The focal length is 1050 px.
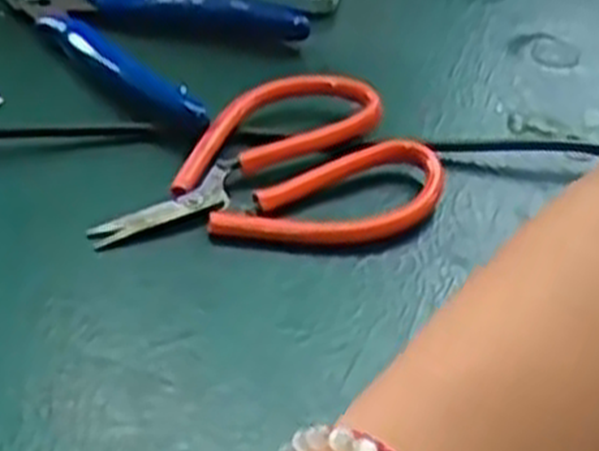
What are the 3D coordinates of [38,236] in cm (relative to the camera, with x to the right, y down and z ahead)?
(-8.2, 0.4, 32.8)

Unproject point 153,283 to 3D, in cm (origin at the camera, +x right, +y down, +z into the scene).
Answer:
(-4.4, 1.7, 31.4)

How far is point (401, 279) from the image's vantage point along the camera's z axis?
0.328 m

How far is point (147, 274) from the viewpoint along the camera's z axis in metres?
0.317

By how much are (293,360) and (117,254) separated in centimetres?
6.7

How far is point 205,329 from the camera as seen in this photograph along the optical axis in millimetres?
300

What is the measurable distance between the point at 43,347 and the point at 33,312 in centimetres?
1.5

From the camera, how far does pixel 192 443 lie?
0.889 feet

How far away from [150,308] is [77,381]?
0.111 ft

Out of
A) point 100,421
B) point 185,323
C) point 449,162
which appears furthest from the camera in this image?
point 449,162

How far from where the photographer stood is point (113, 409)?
276 mm

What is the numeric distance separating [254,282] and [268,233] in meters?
0.018

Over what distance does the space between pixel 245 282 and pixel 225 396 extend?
4.7 cm

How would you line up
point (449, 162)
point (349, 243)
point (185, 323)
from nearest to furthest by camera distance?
point (185, 323) < point (349, 243) < point (449, 162)

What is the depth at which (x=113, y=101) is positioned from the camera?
384mm

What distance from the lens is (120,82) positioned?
15.17 inches

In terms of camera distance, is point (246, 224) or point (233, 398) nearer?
point (233, 398)

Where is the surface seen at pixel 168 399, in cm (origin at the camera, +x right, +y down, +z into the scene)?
(-3.5, 4.7, 28.0)

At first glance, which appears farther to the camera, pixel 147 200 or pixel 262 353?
pixel 147 200

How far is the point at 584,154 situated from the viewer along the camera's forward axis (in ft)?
1.204

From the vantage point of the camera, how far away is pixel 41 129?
373 mm

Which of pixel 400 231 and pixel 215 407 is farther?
pixel 400 231
